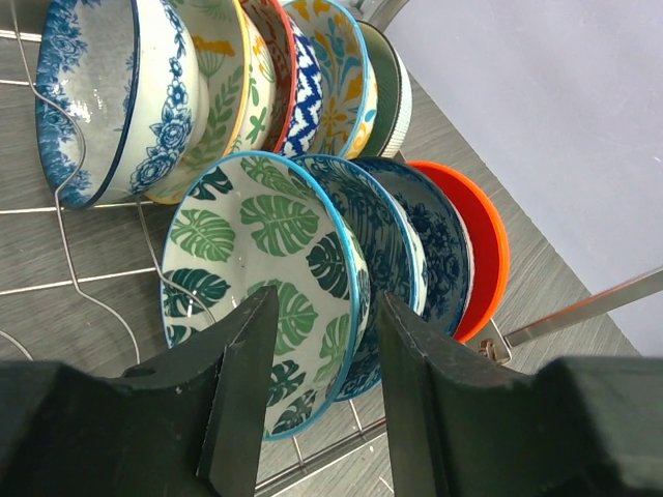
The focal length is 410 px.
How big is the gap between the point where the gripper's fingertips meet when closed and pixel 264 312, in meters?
0.035

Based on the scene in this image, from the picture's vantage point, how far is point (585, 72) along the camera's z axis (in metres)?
0.467

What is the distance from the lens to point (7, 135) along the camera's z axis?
250 mm

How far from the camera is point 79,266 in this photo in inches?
9.23

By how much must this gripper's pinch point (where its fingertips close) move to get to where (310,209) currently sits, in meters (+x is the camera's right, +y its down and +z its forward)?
(-0.008, -0.036, 0.044)

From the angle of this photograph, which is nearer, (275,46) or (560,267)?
(275,46)

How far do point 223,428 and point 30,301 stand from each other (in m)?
0.199

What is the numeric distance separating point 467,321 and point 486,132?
0.434m

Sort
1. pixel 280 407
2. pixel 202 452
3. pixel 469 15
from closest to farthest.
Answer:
pixel 202 452 → pixel 280 407 → pixel 469 15

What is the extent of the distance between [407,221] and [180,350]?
0.110 meters

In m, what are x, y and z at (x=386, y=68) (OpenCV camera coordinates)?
(0.033, -0.109, 0.242)

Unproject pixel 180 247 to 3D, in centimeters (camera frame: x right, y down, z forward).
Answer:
(-7.7, -0.1, 20.5)

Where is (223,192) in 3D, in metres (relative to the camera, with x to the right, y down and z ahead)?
(-0.052, -0.028, 0.195)

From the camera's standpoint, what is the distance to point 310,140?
8.70 inches

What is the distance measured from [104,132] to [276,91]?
0.110 m

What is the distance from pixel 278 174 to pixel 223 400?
114mm

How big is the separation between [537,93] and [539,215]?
6.42 inches

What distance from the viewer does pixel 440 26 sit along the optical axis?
552mm

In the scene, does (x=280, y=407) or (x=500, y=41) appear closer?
(x=280, y=407)

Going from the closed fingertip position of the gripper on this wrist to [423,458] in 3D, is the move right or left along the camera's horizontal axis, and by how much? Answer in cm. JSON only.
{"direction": "right", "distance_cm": 1.9}

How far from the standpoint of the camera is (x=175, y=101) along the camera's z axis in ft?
0.554

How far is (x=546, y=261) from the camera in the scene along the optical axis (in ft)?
1.571

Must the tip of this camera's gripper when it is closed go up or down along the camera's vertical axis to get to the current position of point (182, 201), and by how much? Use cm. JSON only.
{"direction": "up", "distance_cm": 4.1}

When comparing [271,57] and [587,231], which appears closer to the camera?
[271,57]

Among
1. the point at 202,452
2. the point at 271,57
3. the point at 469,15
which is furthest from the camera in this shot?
the point at 469,15

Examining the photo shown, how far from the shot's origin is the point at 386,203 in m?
0.166

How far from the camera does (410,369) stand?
0.281 feet
